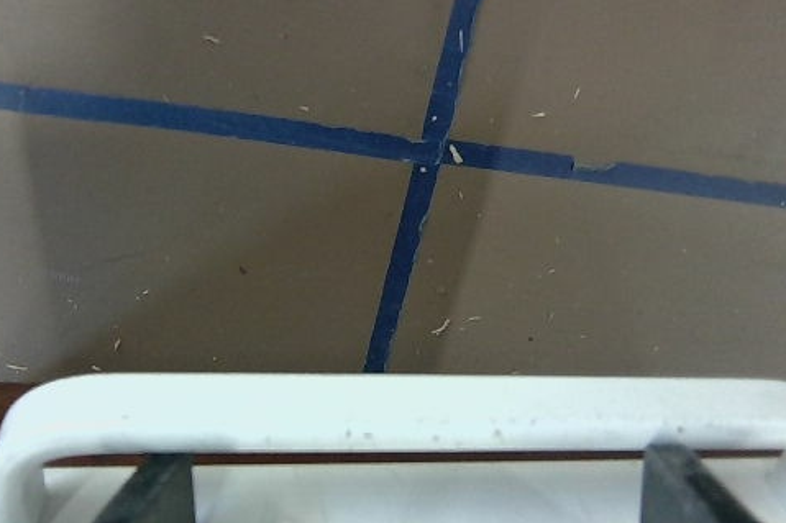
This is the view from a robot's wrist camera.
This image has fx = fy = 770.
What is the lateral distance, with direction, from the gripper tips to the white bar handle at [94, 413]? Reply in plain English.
The left/right gap between the gripper fingers and the white bar handle at [94, 413] measures 5.8 cm to the left.
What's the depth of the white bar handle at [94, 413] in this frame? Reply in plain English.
The distance from the camera to the white bar handle at [94, 413] comes out to 13.6 cm.
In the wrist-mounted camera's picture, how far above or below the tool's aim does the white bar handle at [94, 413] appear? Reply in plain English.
In end-effector coordinates, the vertical delta from the gripper's pointing axis to the white bar handle at [94, 413] is 1.6 cm up.
